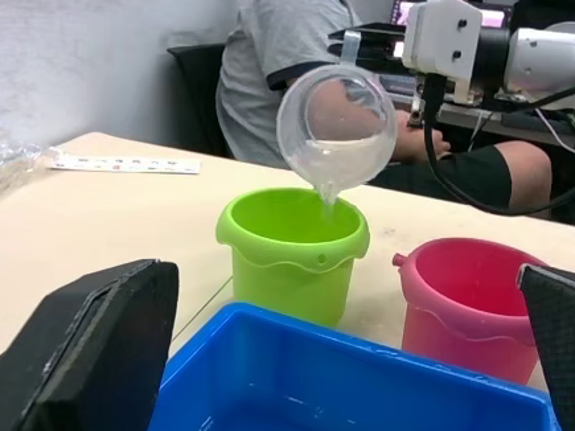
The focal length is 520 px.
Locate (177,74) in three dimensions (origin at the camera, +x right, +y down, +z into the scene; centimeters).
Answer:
(-21.1, -26.8, 102.8)

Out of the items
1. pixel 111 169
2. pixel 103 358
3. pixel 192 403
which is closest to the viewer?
pixel 103 358

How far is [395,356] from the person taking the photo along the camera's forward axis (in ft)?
0.922

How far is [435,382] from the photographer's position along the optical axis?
0.271 meters

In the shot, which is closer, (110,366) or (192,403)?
(110,366)

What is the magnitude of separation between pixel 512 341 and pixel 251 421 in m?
0.168

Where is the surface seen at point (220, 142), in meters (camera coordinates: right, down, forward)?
(-0.142, -0.151, 1.107)

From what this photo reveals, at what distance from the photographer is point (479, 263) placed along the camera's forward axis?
38.1 centimetres

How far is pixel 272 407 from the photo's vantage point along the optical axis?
1.064ft

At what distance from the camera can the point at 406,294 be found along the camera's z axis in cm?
33.4

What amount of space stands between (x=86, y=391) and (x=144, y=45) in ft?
3.163

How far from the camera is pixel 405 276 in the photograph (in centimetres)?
34.0

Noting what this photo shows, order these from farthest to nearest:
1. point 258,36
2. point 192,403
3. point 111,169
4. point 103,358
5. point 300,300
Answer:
point 258,36, point 111,169, point 300,300, point 192,403, point 103,358

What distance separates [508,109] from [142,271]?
0.367 m

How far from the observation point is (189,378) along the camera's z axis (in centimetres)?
28.1

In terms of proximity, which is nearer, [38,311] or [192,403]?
[38,311]

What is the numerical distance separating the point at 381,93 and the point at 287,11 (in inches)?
25.20

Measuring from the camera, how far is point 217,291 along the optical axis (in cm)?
48.2

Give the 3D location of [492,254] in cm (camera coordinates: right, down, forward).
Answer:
(15.2, 2.9, 37.6)

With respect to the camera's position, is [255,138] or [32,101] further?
[255,138]

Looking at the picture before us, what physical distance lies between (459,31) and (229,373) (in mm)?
276

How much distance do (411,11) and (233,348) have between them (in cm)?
26.4

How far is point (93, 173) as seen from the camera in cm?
73.6
